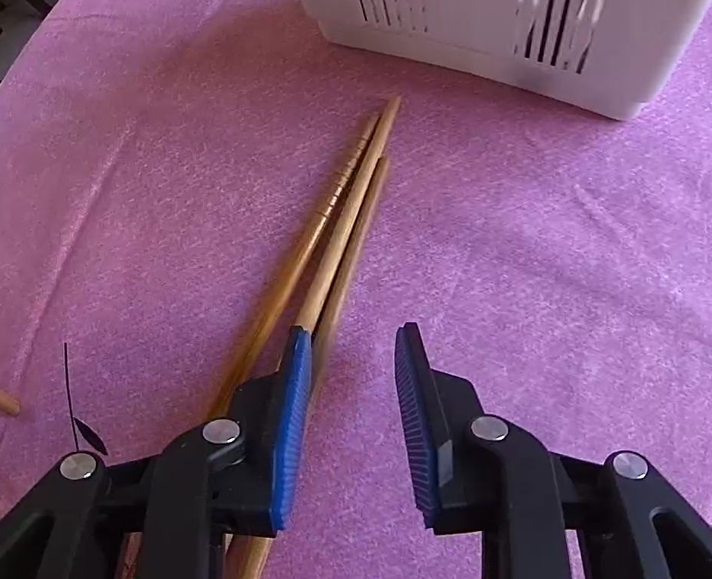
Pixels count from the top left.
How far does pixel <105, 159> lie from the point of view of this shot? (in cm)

18.1 centimetres

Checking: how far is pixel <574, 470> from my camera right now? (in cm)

7.5 centimetres

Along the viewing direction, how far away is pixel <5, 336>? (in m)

0.172 metres

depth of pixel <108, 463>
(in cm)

15.0 centimetres

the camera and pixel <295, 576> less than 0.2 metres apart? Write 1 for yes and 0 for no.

1

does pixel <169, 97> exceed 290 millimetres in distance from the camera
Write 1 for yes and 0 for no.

0

